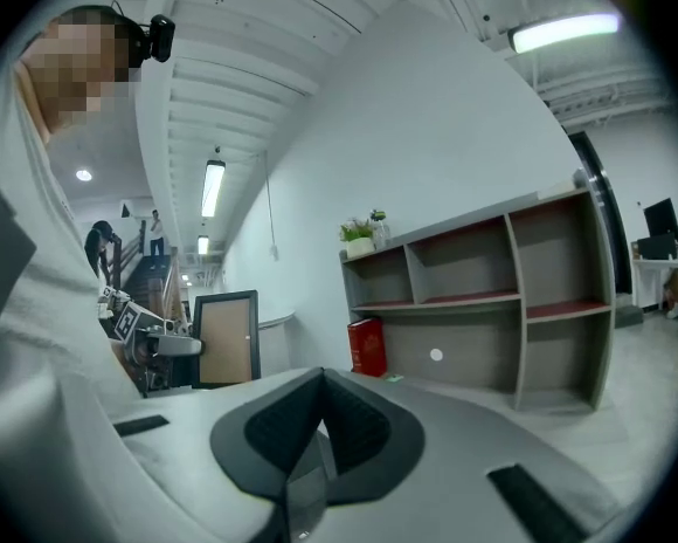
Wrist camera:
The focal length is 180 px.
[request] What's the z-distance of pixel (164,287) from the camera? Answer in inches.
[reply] about 70.6 inches
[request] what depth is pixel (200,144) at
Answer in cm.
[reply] about 126.6 centimeters
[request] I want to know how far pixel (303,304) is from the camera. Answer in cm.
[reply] about 125.8 centimeters
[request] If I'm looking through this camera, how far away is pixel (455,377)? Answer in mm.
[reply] about 537 millimeters
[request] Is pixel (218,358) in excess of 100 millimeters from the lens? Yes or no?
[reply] yes
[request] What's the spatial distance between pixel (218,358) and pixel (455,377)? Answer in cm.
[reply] about 74.8 centimeters
